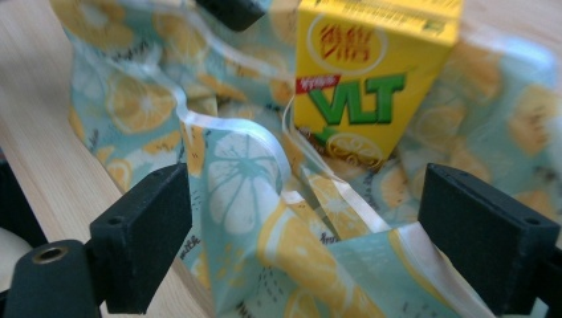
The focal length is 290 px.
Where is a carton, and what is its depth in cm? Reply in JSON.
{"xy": [365, 73], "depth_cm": 13.5}
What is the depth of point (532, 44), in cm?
25.9
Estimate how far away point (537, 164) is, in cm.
13.0
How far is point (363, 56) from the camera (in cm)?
12.9
